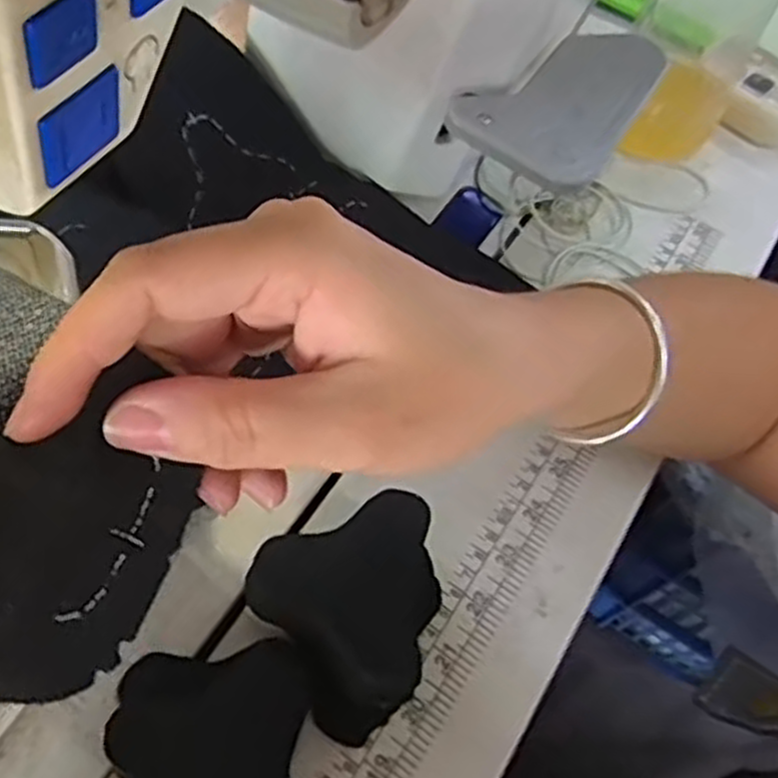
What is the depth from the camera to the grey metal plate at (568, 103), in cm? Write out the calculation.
Opposite edges: (633, 33), (539, 187)
Physical size parallel to the image plane ≈ 8.3 cm
Size in the image = √((633 - 539)² + (187 - 33)²) = 180 px
Focal length ≈ 800 px
Depth = focal length · physical size / size in the image = 800 · 8.3 / 180 = 36.9 cm
